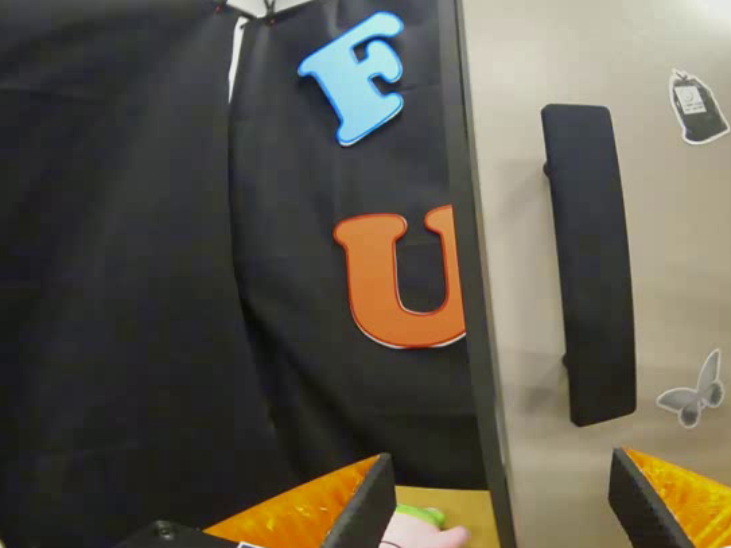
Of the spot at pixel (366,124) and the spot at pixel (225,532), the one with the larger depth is the spot at pixel (366,124).
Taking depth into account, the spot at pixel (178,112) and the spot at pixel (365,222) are 45.8 cm apart.
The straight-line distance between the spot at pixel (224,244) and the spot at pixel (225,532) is 78.6 cm.
